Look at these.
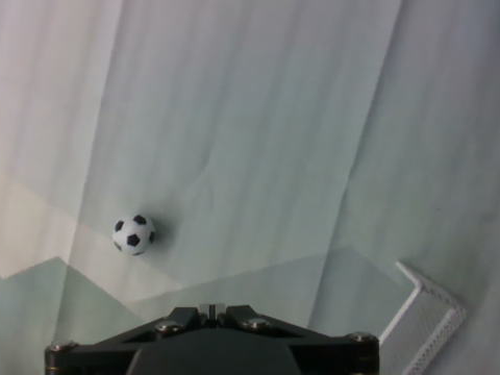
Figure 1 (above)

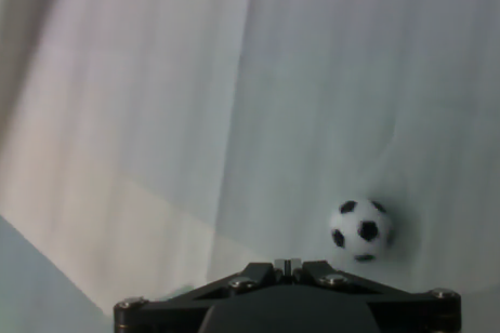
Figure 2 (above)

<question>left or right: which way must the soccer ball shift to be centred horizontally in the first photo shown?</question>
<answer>Right.</answer>
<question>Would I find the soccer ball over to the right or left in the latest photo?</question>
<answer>Right.</answer>
